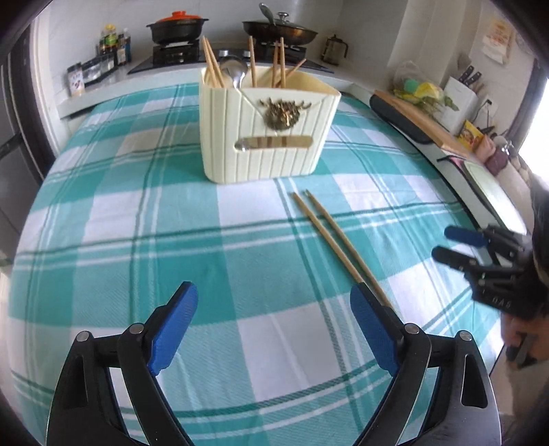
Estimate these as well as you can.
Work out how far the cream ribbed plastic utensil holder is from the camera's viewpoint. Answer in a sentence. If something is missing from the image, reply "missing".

It's about 8.7 inches away.

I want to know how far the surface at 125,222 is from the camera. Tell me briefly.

Depth: 8.0 inches.

